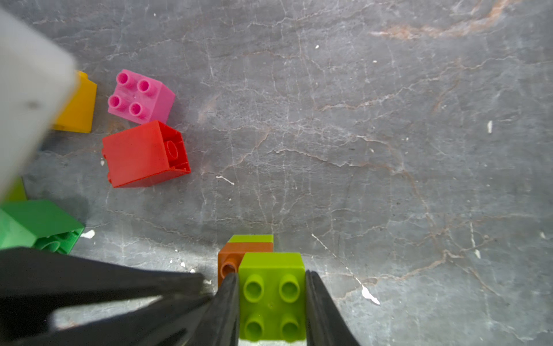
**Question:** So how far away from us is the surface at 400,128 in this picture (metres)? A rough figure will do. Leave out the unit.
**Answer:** 0.15

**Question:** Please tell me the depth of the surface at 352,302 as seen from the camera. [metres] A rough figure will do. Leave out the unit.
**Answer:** 0.14

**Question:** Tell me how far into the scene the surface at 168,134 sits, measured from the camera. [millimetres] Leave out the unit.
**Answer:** 139

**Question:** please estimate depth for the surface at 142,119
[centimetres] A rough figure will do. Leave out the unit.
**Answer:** 14

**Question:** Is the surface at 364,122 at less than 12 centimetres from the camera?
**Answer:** No.

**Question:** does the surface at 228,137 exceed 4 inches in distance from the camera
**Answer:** Yes.

